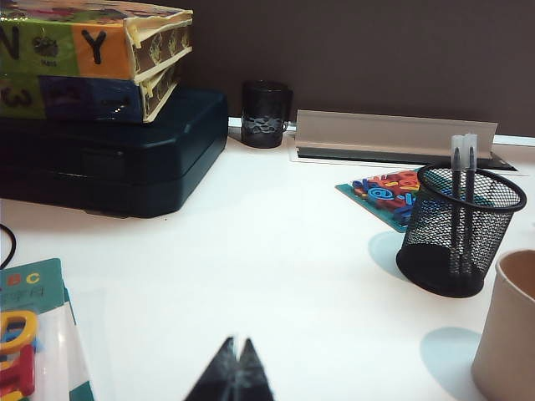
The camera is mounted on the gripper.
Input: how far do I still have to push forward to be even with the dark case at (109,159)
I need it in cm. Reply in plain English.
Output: The gripper's remaining advance to be level with the dark case at (109,159) is 30.0 centimetres.
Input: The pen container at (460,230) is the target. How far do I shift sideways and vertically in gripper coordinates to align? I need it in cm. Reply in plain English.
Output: Aligning the claw with the pen container at (460,230) in the gripper's own frame takes 16.7 centimetres to the right and 10.2 centimetres down.
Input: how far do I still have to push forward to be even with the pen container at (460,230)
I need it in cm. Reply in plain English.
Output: The gripper's remaining advance to be level with the pen container at (460,230) is 21.3 centimetres.
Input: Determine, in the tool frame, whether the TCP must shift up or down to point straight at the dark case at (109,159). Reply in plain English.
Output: In the gripper's frame, pointing straight at the dark case at (109,159) requires the gripper to move down.
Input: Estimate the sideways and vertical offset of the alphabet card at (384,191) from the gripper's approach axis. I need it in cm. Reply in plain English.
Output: The alignment correction needed for the alphabet card at (384,191) in the gripper frame is 15.2 centimetres to the right and 15.6 centimetres down.
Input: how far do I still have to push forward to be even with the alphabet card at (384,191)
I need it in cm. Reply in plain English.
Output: The gripper's remaining advance to be level with the alphabet card at (384,191) is 38.9 centimetres.
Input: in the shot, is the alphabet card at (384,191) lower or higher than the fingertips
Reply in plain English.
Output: In the shot, the alphabet card at (384,191) appears higher than the fingertips.
